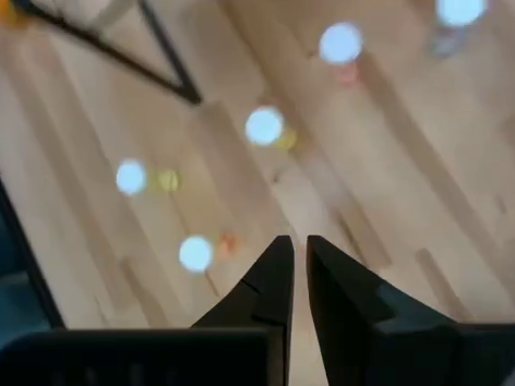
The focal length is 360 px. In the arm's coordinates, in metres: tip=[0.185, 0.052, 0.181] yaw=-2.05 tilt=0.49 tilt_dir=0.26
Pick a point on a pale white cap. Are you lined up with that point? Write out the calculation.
Pale white cap: at (198, 249)
Spot straight below the gripper: (365, 215)
Error right in the picture ≈ -0.118 m
Error up in the picture ≈ -0.024 m
Picture right, in the arm's axes = (cos(yaw), sin(yaw)) = (cos(-2.05), sin(-2.05)) = (-0.461, -0.887)
Picture up, in the arm's axes = (-sin(yaw), cos(yaw)) = (0.887, -0.461)
Move = error right * picture right + error up * picture up = -0.118 * (-0.461, -0.887) + (-0.024) * (0.887, -0.461) = (0.033, 0.116) m
Goal = tip + move = (0.185, 0.052) + (0.033, 0.116) = (0.218, 0.168) m
Distance to move = sqrt(0.033^2 + 0.116^2) = 0.121 m
Lined up (within 0.02 m)? 0.121 >= 0.02, so no
